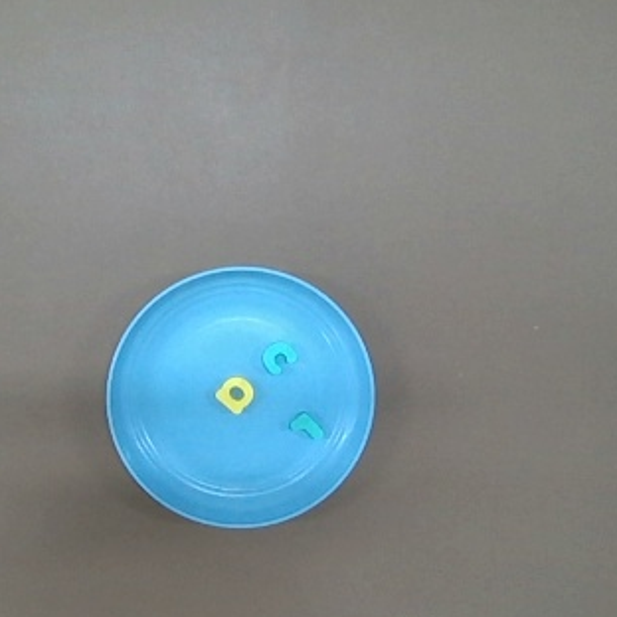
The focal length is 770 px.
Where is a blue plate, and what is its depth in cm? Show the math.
Location: (240, 390)
Edge pixels: (107, 397), (374, 397)
Apparent size = 374 - 107 = 267 px
Physical size ≈ 19.7 cm
Depth = focal length * physical size / apparent size = 770 * 19.7 / 267 = 56.8 cm
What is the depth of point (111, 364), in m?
0.555
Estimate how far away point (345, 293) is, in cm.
58.1
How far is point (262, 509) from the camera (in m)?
0.582
